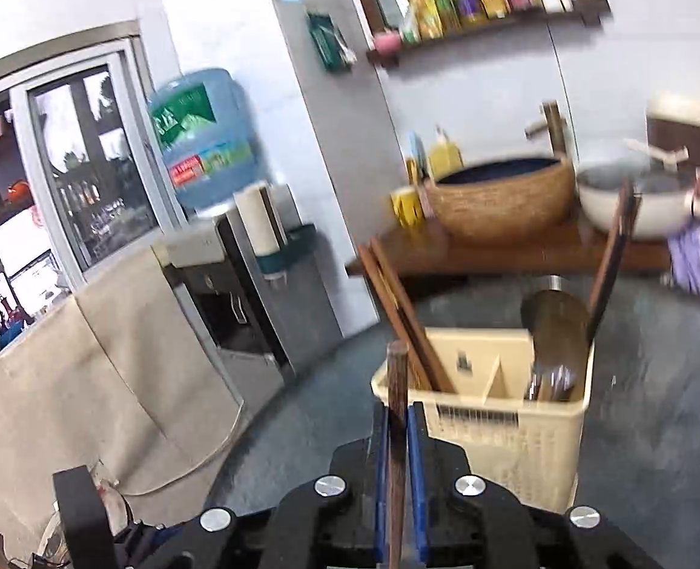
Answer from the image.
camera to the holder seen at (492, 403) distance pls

19.5 centimeters

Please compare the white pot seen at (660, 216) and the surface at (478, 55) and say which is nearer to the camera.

The white pot seen at (660, 216)

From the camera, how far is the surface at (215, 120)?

89.4 centimeters

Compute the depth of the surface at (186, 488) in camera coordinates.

106.5 centimeters

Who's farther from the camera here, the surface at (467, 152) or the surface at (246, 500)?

The surface at (467, 152)

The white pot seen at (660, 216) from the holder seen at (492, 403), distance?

62.3 centimeters

